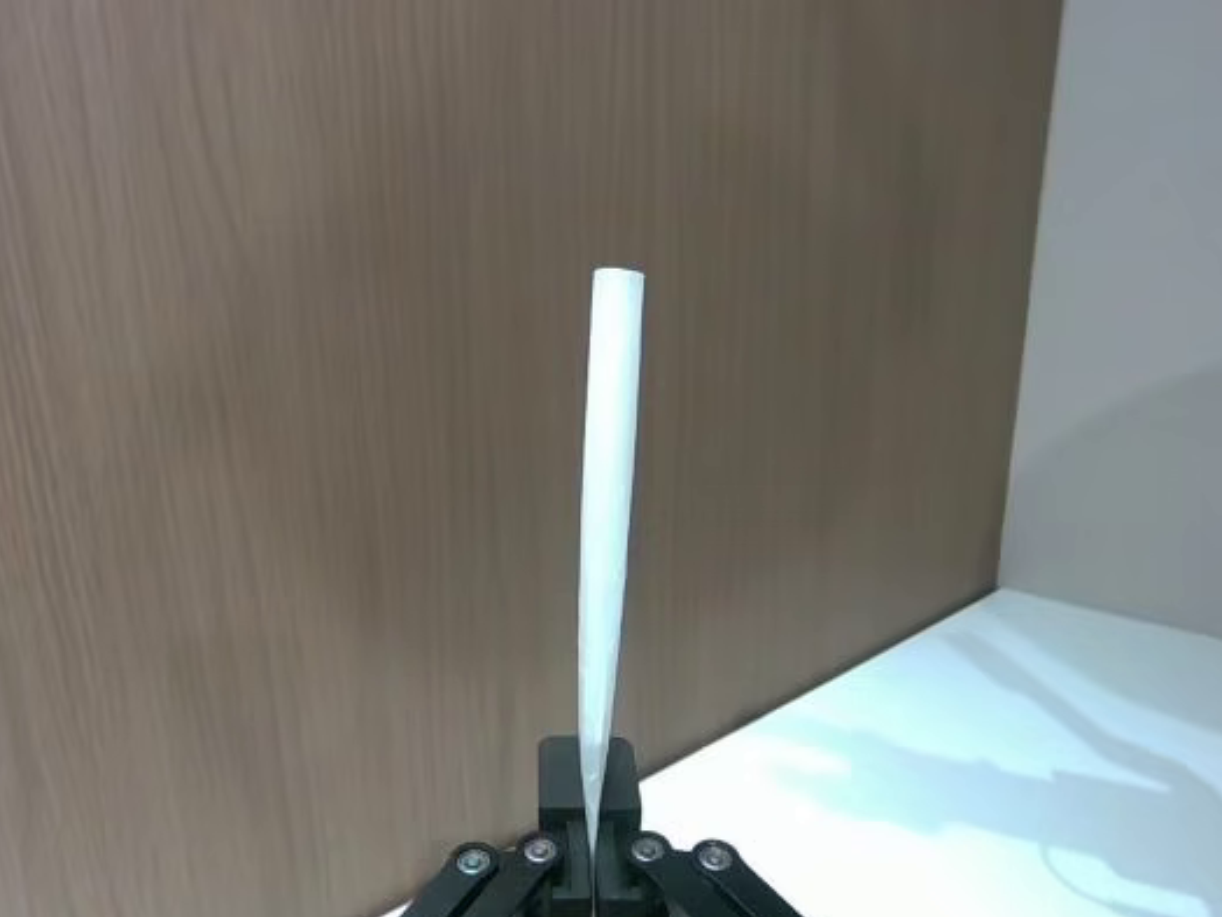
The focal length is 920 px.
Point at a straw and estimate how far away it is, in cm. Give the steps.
Position in the image: (605, 586)
Opposite edges: (587, 878), (618, 270)
Size in pixels = √((618 − 587)² + (878 − 270)²) = 609 px
Actual size ≈ 10.2 cm
Depth = focal length × actual size / size in pixels = 920 × 10.2 / 609 = 15.4 cm
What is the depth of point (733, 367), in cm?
51.8
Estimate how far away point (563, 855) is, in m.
0.156
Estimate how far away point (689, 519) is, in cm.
52.5
